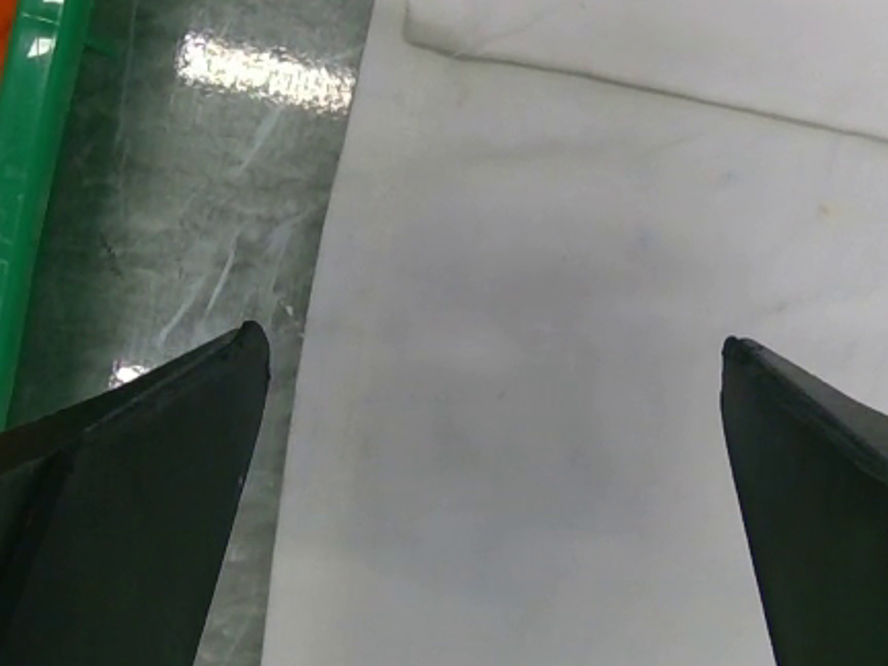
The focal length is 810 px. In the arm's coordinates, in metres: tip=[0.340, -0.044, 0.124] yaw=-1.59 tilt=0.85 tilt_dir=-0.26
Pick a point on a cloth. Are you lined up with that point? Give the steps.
Cloth: at (514, 560)
Going straight down, the gripper lands at: (417, 289)
Offset right in the picture ~ 0.034 m
Offset up in the picture ~ -0.094 m
Picture right, in the arm's axes = (cos(yaw), sin(yaw)) = (cos(-1.59), sin(-1.59)) = (-0.019, -1.000)
Picture up, in the arm's axes = (-sin(yaw), cos(yaw)) = (1.000, -0.019)
Move = offset right * picture right + offset up * picture up = 0.034 * (-0.019, -1.000) + (-0.094) * (1.000, -0.019) = (-0.095, -0.032) m
Target = tip + move = (0.340, -0.044) + (-0.095, -0.032) = (0.245, -0.076) m
Length of the move = sqrt((-0.095)**2 + (-0.032)**2) = 0.100 m
Lined up (within 0.02 m)? 0.100 >= 0.02, so no
